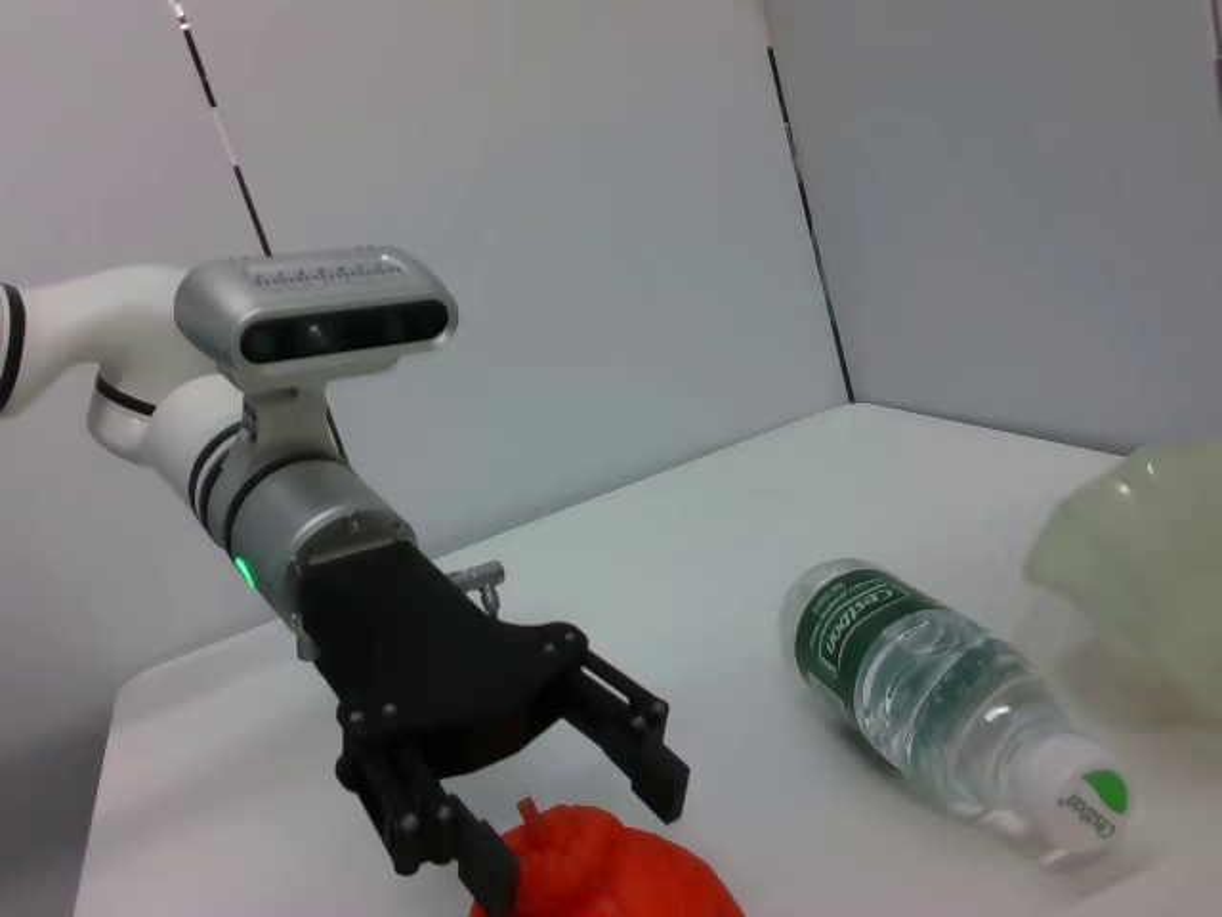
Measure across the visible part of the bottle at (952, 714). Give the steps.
Actual span ≈ 5.8 cm
Edge pixels: (901, 771), (1012, 650)
Apparent span = √((1012 − 901)² + (771 − 650)²) = 164 px
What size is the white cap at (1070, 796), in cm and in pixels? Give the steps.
Actual span ≈ 3.6 cm
Edge pixels: (1047, 739), (1093, 850)
Apparent span = √((1093 − 1047)² + (850 − 739)²) = 120 px
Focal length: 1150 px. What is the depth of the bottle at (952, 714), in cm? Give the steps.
Distance from the camera = focal length × actual span / apparent span = 1150 × 5.8 / 164 = 40.7 cm
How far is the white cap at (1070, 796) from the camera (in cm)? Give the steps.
Distance from the camera = focal length × actual span / apparent span = 1150 × 3.6 / 120 = 34.5 cm
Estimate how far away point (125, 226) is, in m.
0.755
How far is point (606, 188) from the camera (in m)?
0.851
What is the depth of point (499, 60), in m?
0.809
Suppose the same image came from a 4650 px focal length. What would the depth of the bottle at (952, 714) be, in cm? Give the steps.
Distance from the camera = focal length × actual span / apparent span = 4650 × 5.8 / 164 = 164.5 cm
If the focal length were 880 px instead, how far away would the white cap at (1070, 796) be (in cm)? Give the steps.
Distance from the camera = focal length × actual span / apparent span = 880 × 3.6 / 120 = 26.4 cm
